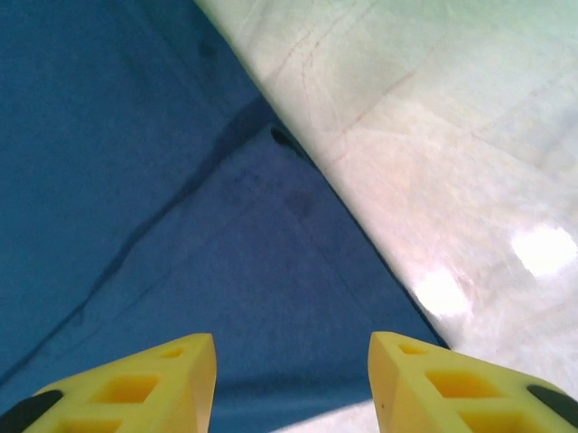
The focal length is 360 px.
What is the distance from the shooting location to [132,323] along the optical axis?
0.206 m

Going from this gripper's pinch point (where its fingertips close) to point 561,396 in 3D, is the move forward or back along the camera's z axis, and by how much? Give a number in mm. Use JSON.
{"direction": "back", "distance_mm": 33}

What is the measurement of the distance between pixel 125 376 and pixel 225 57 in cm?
12.0

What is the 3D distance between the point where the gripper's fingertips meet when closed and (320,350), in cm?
10.0

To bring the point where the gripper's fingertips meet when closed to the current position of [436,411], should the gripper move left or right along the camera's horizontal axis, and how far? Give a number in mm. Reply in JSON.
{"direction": "right", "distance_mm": 23}

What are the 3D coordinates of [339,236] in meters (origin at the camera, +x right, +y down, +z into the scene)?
(0.024, 0.009, 0.159)

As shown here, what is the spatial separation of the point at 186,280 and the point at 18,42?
13.2cm

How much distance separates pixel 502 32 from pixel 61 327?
0.887ft

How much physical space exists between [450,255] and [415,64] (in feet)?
0.261

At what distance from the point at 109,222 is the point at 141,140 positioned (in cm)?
5.0

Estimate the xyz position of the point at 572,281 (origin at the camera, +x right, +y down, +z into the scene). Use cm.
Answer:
(11.9, 2.7, 14.6)

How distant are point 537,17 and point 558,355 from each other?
14.1cm

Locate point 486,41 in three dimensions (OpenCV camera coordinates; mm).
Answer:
(70, -61, 122)

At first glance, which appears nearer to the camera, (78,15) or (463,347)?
(78,15)

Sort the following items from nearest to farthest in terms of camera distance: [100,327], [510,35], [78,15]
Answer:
1. [510,35]
2. [78,15]
3. [100,327]

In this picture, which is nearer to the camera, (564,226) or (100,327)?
(564,226)

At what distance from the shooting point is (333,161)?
0.485 ft

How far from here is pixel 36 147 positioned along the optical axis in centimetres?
17.4

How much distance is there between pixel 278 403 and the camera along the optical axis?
20.5 centimetres

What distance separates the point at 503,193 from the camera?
0.139m

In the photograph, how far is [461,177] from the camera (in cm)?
14.0

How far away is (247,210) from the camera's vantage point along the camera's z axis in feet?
0.538

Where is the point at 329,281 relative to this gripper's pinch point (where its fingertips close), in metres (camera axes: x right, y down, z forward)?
(0.020, -0.005, 0.076)

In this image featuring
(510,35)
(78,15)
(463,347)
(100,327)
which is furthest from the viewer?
(100,327)

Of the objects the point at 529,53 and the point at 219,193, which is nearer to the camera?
the point at 529,53

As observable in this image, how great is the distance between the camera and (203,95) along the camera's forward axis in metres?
0.149

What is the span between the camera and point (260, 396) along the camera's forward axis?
206 millimetres
